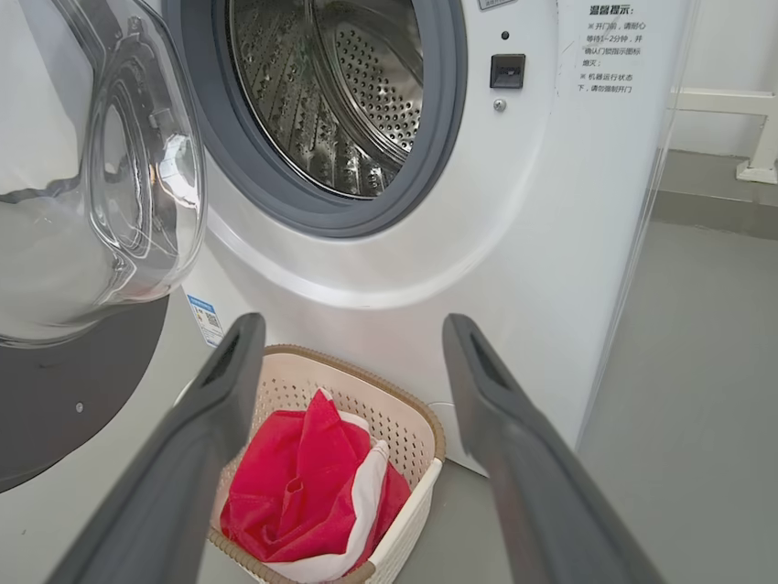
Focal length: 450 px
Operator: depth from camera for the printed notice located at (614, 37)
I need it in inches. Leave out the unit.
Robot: 10.0
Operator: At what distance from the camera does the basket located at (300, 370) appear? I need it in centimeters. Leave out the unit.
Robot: 60.2
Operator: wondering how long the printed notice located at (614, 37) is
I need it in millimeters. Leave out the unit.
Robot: 50
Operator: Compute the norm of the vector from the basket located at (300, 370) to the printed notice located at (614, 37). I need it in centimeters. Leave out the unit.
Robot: 49.4
